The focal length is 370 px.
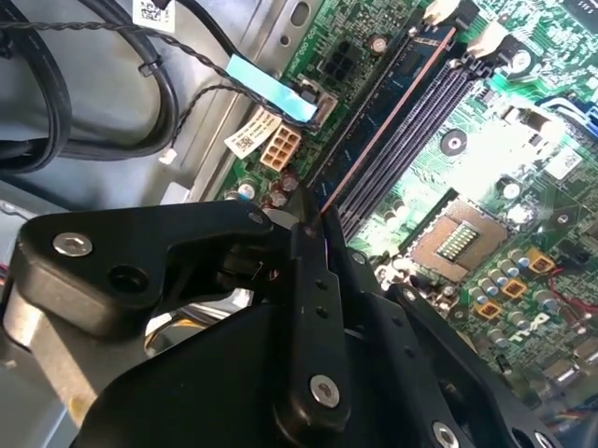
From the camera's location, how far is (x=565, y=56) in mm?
148

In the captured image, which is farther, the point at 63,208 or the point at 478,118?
the point at 63,208

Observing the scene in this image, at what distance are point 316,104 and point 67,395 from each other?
12.0cm

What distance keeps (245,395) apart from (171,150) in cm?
13.5

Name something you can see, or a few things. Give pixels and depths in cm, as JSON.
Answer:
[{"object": "ram", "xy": [392, 111], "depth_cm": 14.4}, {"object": "green motherboard", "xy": [533, 186], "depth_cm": 17.6}]

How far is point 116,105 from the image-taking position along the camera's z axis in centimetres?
17.0

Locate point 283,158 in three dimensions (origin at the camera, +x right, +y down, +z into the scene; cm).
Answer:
(-0.6, -2.8, 15.6)

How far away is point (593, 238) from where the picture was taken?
0.624ft

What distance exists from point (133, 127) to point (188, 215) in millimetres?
105

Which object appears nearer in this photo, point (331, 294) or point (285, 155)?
point (331, 294)

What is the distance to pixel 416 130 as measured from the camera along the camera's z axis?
15.7cm

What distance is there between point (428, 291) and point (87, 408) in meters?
0.179

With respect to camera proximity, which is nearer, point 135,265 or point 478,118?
point 135,265

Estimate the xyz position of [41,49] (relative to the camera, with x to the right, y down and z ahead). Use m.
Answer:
(-0.095, -0.064, 0.135)

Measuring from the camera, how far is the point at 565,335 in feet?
0.742

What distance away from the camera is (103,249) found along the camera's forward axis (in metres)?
0.071

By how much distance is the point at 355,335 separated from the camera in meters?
0.090

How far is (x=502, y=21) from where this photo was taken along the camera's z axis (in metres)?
0.142
